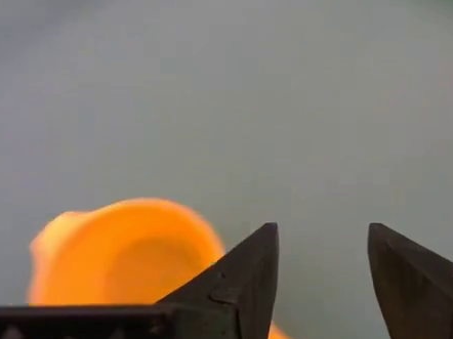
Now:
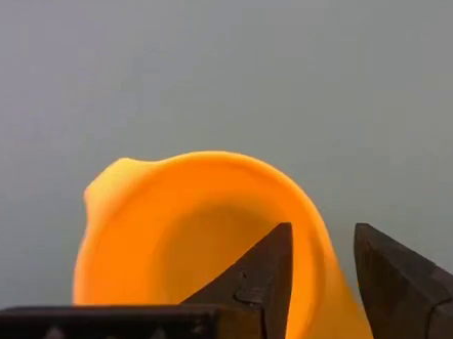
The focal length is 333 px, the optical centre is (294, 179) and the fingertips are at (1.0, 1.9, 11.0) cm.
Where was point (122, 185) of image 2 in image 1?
[64, 234]
